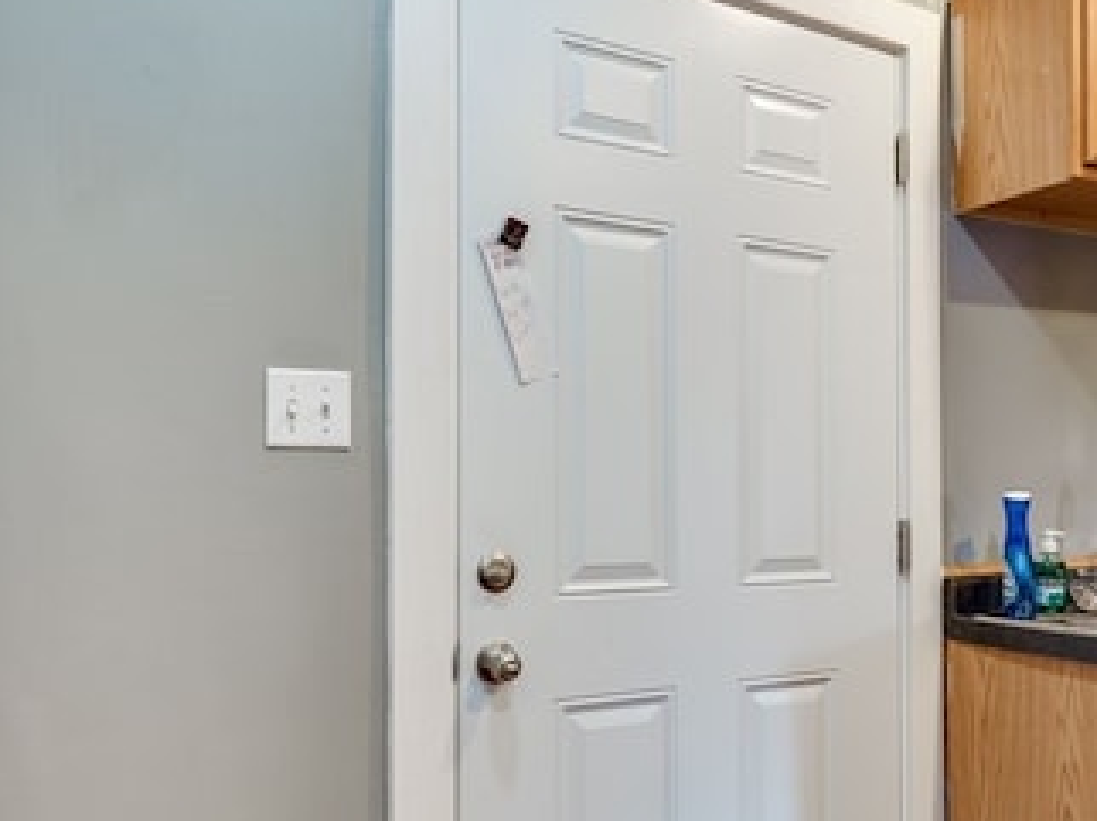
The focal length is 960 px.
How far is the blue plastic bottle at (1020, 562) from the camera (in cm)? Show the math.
Endpoints: (1018, 490), (1022, 618)
True span ≈ 25.2 cm
Span in the image = √((1022 − 1018)² + (618 − 490)²) = 128 px
Depth = focal length × true span / span in the image = 960 × 25.2 / 128 = 189.0 cm
